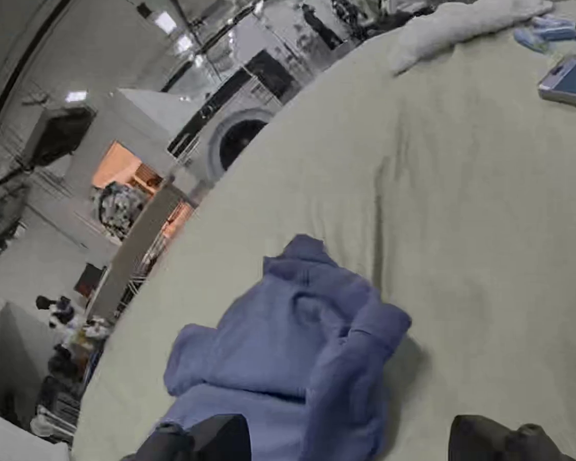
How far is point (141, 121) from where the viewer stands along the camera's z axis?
528.2 cm

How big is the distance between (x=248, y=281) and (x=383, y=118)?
0.256 m

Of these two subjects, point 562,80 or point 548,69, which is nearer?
point 562,80

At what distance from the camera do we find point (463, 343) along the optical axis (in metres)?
0.114

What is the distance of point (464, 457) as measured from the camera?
58 mm

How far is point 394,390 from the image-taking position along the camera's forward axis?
127 millimetres

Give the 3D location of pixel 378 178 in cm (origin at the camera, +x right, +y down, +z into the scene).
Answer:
(8.2, -5.0, 26.0)

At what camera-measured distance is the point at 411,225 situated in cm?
19.0

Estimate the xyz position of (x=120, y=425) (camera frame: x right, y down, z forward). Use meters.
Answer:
(-0.359, 0.353, 0.431)

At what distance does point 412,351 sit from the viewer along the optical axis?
134 millimetres

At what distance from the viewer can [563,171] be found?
0.118 metres

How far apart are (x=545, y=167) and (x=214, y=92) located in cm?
150.3

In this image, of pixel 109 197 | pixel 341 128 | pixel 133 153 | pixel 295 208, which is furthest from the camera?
pixel 133 153

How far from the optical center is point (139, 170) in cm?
569.6

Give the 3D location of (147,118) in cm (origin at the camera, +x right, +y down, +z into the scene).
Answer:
(-285.5, -231.8, 528.5)

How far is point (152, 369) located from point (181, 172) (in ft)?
3.763

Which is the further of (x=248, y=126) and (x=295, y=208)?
(x=248, y=126)

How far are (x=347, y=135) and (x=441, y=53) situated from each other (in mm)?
212

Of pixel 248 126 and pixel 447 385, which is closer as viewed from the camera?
pixel 447 385

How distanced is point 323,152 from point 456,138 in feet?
0.701

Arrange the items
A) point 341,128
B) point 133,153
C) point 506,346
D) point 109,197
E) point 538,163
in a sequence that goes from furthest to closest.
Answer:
point 133,153
point 109,197
point 341,128
point 538,163
point 506,346

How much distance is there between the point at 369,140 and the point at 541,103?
0.628 ft

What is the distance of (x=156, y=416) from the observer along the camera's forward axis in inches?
12.77
